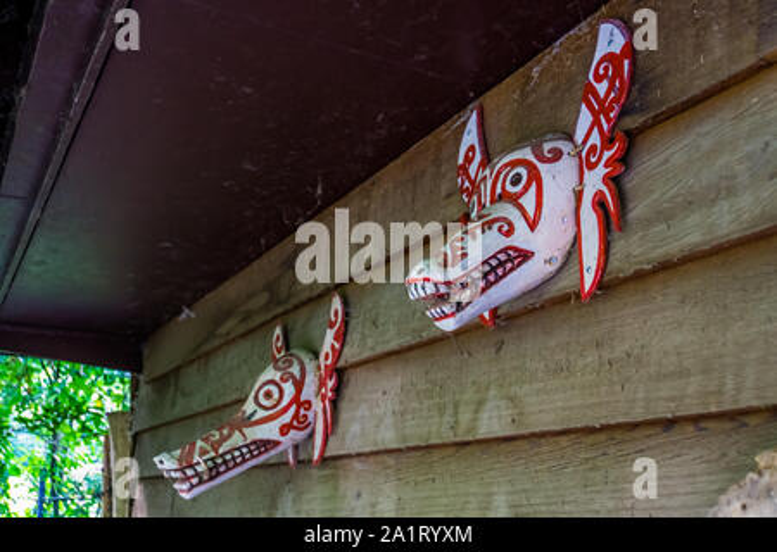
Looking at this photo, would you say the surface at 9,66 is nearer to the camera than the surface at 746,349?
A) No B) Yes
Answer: A)
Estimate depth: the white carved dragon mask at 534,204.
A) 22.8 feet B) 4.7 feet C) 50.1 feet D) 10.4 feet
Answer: B)
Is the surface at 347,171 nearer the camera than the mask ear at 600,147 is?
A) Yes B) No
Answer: B)
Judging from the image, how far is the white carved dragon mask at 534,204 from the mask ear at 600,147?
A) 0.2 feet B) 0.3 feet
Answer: B)
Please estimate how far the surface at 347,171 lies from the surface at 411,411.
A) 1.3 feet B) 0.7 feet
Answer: A)
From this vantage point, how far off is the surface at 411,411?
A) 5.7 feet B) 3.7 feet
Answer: A)
